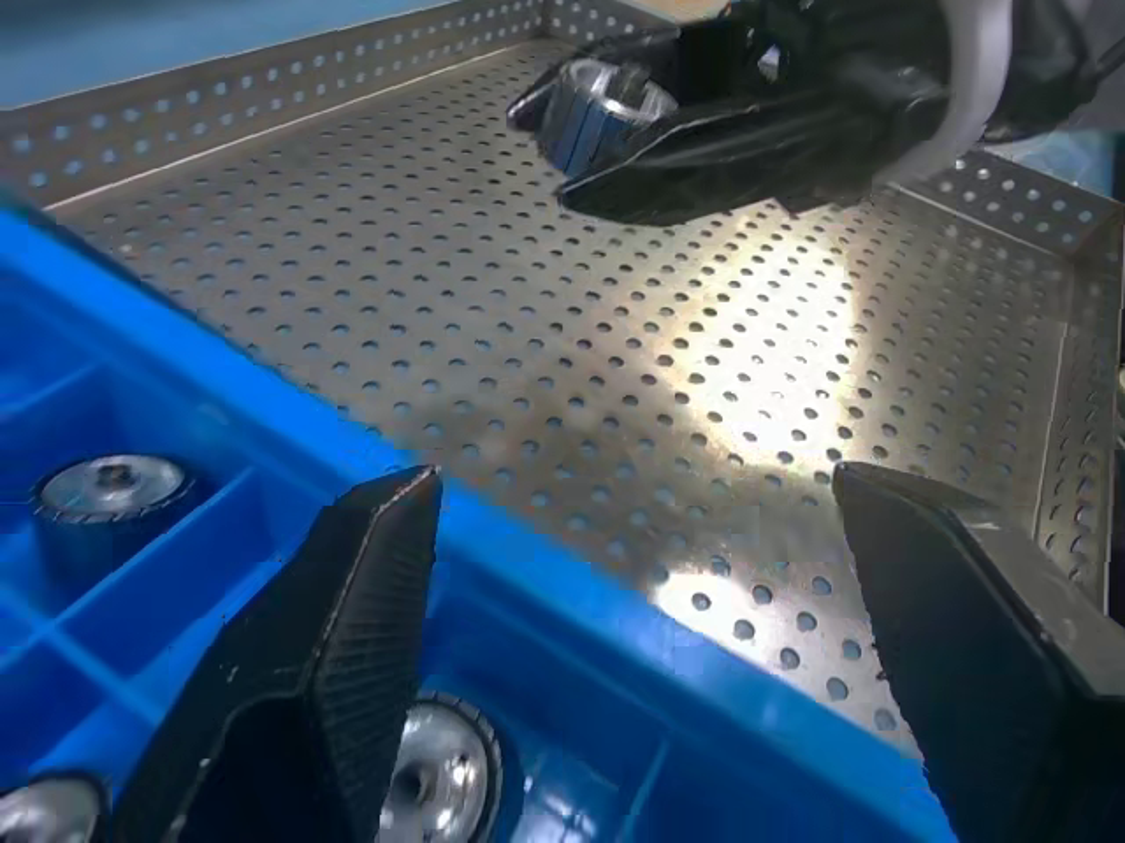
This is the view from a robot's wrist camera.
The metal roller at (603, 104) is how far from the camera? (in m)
0.166
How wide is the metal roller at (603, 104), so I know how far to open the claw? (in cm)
3.6
